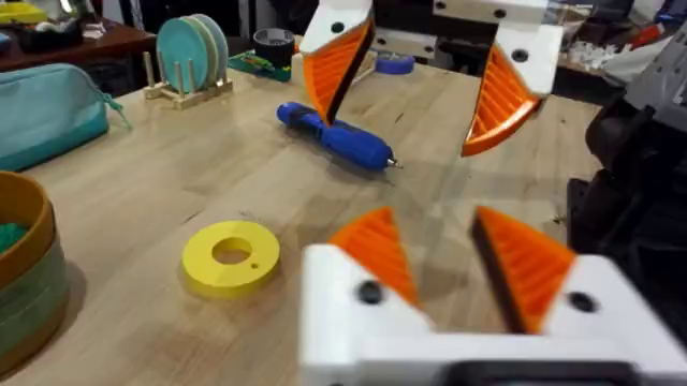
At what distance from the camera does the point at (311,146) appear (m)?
0.574 m.
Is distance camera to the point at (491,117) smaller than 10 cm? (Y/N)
N.
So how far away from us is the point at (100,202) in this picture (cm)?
43.5 cm.
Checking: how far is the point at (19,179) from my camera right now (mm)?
298 mm.
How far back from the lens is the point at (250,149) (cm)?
55.6 cm.
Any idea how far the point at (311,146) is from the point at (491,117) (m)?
0.354 m.
